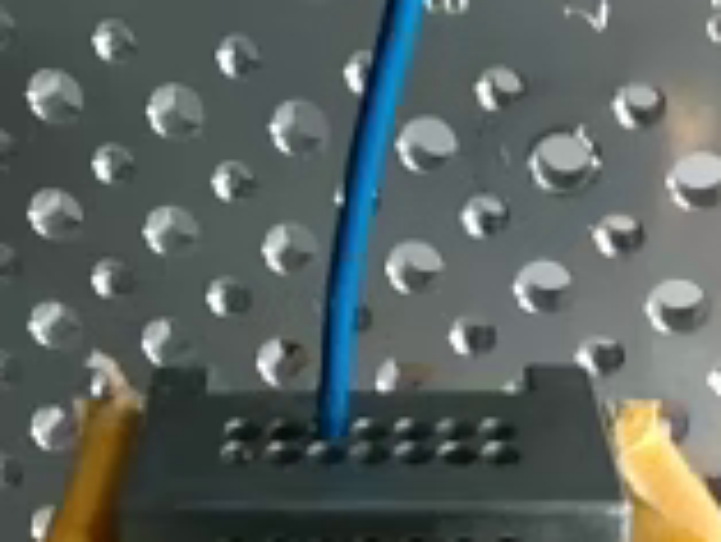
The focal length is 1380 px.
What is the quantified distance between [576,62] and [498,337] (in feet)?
0.148

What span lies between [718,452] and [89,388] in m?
0.104

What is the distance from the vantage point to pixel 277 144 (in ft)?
0.696

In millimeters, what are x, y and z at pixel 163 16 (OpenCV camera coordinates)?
(-30, -39, 209)

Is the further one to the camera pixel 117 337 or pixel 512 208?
pixel 117 337

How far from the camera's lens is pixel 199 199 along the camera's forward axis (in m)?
0.218

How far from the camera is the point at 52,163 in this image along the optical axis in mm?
222

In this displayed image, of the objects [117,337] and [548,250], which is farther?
[117,337]

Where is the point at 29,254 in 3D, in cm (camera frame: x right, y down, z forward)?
(-5.5, -0.3, 22.8)

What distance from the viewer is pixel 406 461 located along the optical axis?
0.368 ft

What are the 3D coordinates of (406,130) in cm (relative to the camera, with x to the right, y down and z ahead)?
(0.7, -2.1, 20.6)

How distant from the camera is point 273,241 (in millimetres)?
218

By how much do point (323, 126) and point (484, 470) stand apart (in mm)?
107

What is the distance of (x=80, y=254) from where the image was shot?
22.6 centimetres

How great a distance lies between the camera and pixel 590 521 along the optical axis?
107mm

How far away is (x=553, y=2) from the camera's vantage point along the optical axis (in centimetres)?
19.6

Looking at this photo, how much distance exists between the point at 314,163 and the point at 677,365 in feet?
0.207

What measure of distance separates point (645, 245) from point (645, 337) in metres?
0.015

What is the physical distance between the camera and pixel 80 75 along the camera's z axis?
0.215m

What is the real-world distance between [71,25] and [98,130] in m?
0.017
